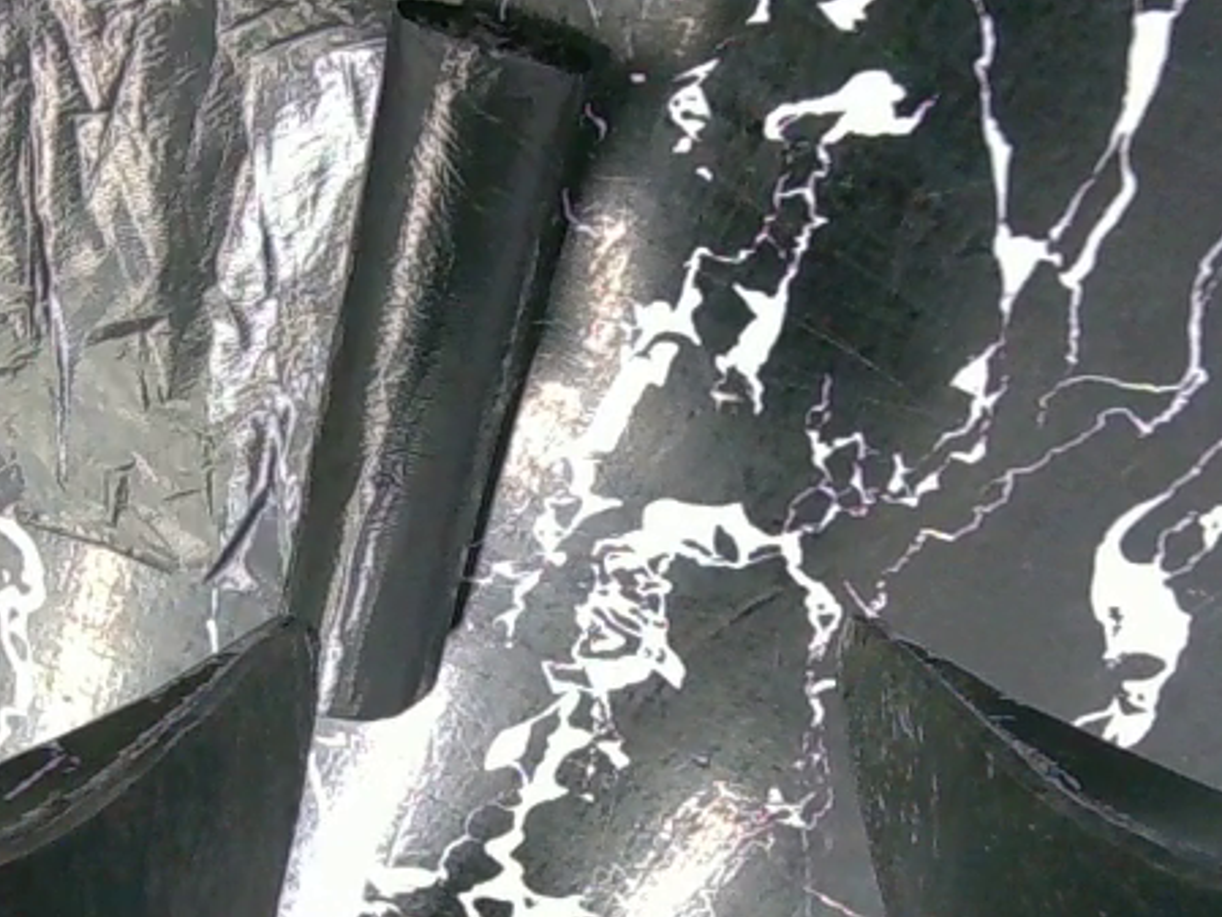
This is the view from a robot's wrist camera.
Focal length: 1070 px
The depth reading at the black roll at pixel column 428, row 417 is 19.2 centimetres.
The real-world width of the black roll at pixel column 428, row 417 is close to 3.4 centimetres.
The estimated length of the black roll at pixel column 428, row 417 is 12.6 centimetres.
